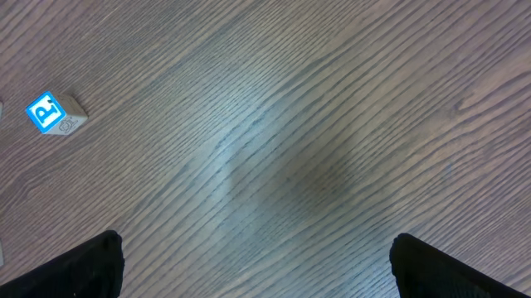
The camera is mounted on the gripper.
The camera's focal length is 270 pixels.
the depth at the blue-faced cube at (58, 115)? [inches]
9.8 in
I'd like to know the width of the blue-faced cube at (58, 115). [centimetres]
4.1 cm
